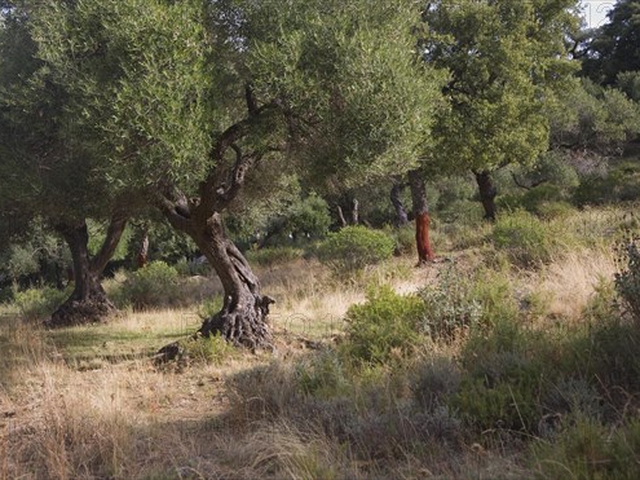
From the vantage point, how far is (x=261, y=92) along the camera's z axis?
7.22 meters

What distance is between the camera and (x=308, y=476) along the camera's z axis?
3.63m

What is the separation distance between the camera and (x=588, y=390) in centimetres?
424

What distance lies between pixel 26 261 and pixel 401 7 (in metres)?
26.4

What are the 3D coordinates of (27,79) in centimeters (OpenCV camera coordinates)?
(-374, -205, 781)

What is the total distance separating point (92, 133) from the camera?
266 inches

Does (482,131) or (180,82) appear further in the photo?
(482,131)

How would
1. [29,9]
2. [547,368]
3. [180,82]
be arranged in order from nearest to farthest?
[547,368] → [180,82] → [29,9]

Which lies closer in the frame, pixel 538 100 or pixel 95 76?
pixel 95 76

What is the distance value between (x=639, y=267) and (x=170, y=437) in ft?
13.3

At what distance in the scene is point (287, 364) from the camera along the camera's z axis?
267 inches

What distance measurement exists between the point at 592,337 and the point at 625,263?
2.79 m

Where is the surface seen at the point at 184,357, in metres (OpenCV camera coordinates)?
(-1.78, 1.54, 8.02)

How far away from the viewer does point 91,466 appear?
14.9ft

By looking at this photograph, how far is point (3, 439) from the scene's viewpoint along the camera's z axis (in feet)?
17.0

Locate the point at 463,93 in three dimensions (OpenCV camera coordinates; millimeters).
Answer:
(3582, -3648, 15458)

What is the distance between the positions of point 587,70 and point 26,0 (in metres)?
40.7

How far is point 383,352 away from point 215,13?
4.79m

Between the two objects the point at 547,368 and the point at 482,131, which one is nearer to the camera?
the point at 547,368

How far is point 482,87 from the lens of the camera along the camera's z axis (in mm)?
15530

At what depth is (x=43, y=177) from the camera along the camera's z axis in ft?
29.1

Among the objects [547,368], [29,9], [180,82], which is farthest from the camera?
[29,9]

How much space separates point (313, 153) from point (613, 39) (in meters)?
39.7
